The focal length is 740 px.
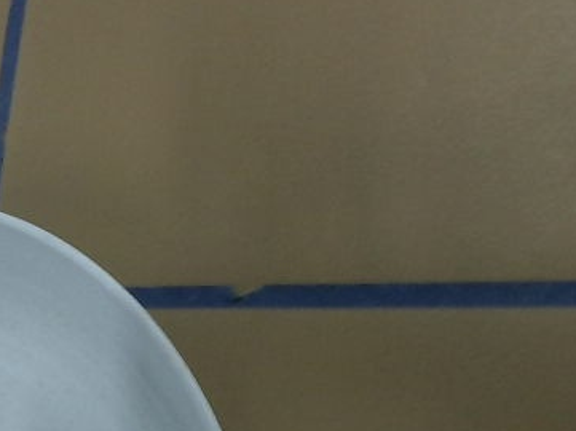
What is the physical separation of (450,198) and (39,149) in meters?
0.193

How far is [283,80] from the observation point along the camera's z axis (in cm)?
33.1

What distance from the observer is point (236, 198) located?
31.7 cm

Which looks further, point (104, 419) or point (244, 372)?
point (244, 372)

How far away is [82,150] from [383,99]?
14.0 centimetres

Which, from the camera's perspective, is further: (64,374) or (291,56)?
(291,56)

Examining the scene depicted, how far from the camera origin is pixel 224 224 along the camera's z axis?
1.029ft

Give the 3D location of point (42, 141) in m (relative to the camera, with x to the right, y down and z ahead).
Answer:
(-0.120, -0.037, 0.352)

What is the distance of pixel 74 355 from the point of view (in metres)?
0.191

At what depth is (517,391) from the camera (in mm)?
266

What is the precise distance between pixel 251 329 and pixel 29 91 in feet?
0.570

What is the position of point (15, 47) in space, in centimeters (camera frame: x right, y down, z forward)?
(-14.2, -8.8, 37.8)

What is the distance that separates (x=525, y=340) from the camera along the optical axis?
0.891 feet

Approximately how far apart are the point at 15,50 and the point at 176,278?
0.533 feet

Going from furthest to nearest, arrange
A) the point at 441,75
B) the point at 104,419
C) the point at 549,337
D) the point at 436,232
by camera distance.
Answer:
the point at 441,75 > the point at 436,232 > the point at 549,337 > the point at 104,419

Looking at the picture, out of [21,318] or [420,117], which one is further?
[420,117]

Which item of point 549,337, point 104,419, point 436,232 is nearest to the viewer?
point 104,419

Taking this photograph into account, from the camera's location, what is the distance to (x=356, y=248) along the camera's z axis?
0.975 feet

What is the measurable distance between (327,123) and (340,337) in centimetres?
9.2

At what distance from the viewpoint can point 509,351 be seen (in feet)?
0.890

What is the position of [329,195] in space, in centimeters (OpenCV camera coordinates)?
(1.7, -0.8, 30.7)

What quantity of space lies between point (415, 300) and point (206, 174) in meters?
0.105

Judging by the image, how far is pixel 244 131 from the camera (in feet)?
1.072
